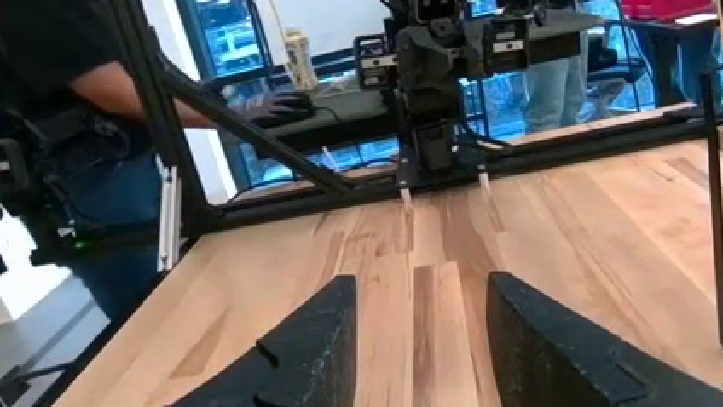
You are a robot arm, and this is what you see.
In terms of depth, which comes first from the camera: the spot at pixel (592, 247) or the spot at pixel (681, 150)?
spot at pixel (592, 247)

What depth does the camera see the spot at pixel (474, 198) at? Use cm. A rough figure will do. Just the number.
70

What is the Euclidean distance between the spot at pixel (292, 22) and the spot at pixel (347, 401)? Use cm. A rough figure will do. Just the number.
332

Do you think the spot at pixel (347, 401) or the spot at pixel (167, 87) is closer to the camera?
spot at pixel (347, 401)

What's the distance to the spot at pixel (292, 22) from the camera position? Use cm. A rough figure will do. Just the number.
320

